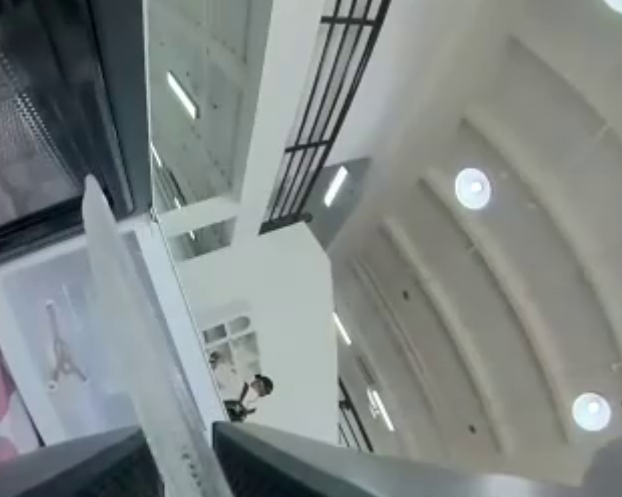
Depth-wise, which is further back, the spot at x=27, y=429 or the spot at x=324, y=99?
the spot at x=324, y=99

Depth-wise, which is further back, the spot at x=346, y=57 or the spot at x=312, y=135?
the spot at x=312, y=135

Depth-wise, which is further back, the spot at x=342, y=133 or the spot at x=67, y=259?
the spot at x=342, y=133

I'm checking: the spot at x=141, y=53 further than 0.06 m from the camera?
yes

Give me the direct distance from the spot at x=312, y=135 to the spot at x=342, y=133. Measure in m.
0.52 m

